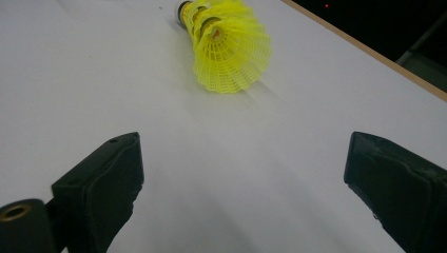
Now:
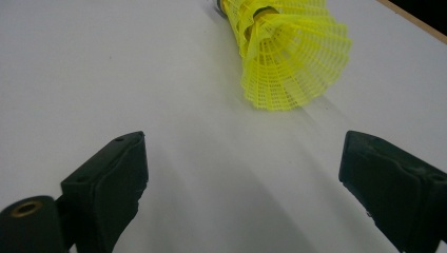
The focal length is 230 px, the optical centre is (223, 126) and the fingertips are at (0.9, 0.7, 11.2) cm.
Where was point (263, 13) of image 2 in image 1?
[211, 22]
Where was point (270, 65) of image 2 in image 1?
[219, 61]
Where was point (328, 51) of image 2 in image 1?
[258, 46]
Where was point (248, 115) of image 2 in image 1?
[203, 98]
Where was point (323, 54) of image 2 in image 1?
[255, 49]
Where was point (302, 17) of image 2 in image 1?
[236, 22]
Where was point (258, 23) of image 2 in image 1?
[207, 28]
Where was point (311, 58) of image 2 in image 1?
[248, 53]
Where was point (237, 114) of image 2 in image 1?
[194, 97]
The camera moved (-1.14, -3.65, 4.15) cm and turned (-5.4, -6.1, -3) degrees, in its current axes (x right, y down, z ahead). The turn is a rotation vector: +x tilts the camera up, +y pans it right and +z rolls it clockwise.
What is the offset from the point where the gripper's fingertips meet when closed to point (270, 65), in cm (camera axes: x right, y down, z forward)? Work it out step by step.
Match in image 1: (219, 61)
Lens distortion: small
With the camera's turn undone = (219, 61) rotated by (5.4, 6.1, 3) degrees = (248, 37)
Parallax in y = 37 - 65 = -28 px
Pixels from centre = 37 - 126 = -89 px
Depth = (focal length * move down - pixels from centre * move ahead) / parallax = (230 * (-3.65) - (-89) * 4.15) / (-28) = (-839.5 - (-369.35)) / (-28) = -470.15 / (-28) = 16.8 cm
Right of the camera = (x - centre x) * depth / focal length = (270 - 223) * 16.8 / 230 = 3.4 cm
Down from the camera = (y - centre y) * depth / focal length = (65 - 126) * 16.8 / 230 = -4.5 cm
Offset = (right, down, depth) - fingertips = (3.4, -4.5, 16.8) - (0.9, 0.7, 11.2) = (2.5, -5.2, 5.6) cm
Between the fingers? no
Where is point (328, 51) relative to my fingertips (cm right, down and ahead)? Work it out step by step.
Match in image 1: (258, 46)
Lens distortion: small
With the camera's turn undone = (258, 46) rotated by (5.4, 6.1, 3) degrees = (291, 21)
Parallax in x = 291 - 328 = -37 px
Pixels from centre = 291 - 223 = 68 px
Depth = (focal length * move right - pixels from centre * move ahead) / parallax = (230 * (-1.14) - 68 * 4.15) / (-37) = (-262.2 - 282.2) / (-37) = -544.4 / (-37) = 14.7 cm
Right of the camera = (x - centre x) * depth / focal length = (328 - 223) * 14.7 / 230 = 6.7 cm
Down from the camera = (y - centre y) * depth / focal length = (51 - 126) * 14.7 / 230 = -4.8 cm
Offset = (right, down, depth) - fingertips = (6.7, -4.8, 14.7) - (0.9, 0.7, 11.2) = (5.8, -5.5, 3.5) cm
Between the fingers? no
